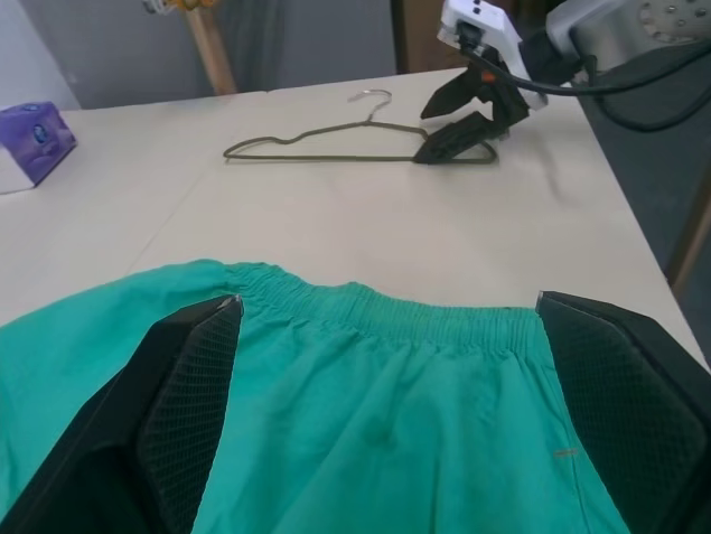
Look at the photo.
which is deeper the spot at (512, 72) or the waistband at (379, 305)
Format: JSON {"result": "spot at (512, 72)"}
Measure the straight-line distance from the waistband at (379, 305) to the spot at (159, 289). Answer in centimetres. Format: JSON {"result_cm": 13.5}
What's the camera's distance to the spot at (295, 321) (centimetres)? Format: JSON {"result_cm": 25.7}
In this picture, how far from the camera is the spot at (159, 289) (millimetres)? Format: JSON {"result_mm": 270}
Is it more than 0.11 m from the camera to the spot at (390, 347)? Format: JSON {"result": true}
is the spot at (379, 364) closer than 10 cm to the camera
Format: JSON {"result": false}
